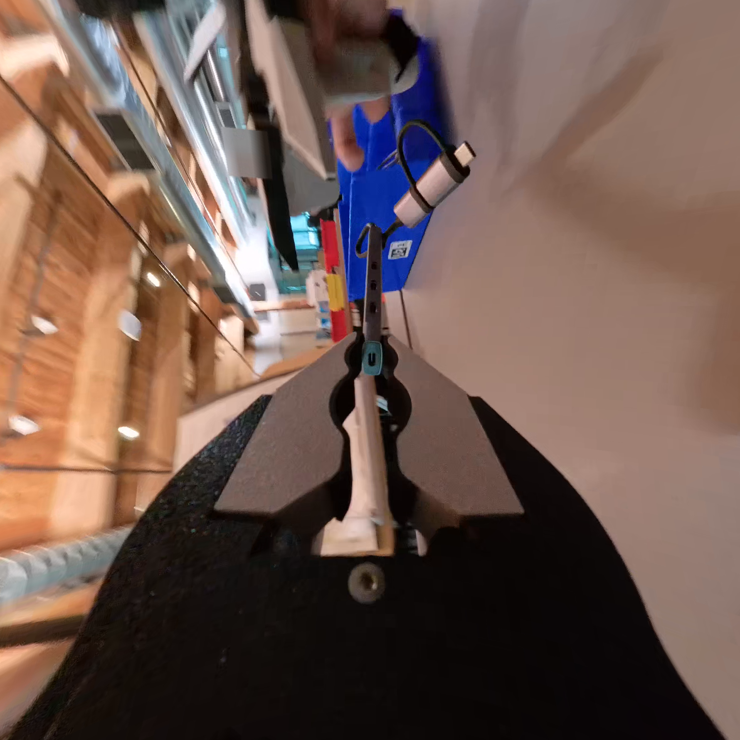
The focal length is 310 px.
- Which object has the greater depth, the surface at column 330, row 10 or the surface at column 14, row 662? Reply in plain English.
- Depth comparison of the surface at column 330, row 10 and the surface at column 14, row 662: the farther is the surface at column 14, row 662.
- I'm trying to tell which is farther from the camera, the surface at column 607, row 253 or the surface at column 360, row 549. Reply in plain English.
- Between the surface at column 607, row 253 and the surface at column 360, row 549, the greater distance from the camera belongs to the surface at column 360, row 549.
- distance from camera to the slim grey metal USB hub at pixel column 372, row 280, in inches? Reply in plain English.
- The camera sees the slim grey metal USB hub at pixel column 372, row 280 at a depth of 6.2in.
- If I'm looking through this camera, how far away is the surface at column 32, row 66, in inches? Reply in plain English.
- The z-distance from the camera to the surface at column 32, row 66 is 102.6in.
- How much distance separates the camera from the surface at column 35, row 14, in inches? Reply in plain English.
- In this image, the depth of the surface at column 35, row 14 is roughly 104.7in.
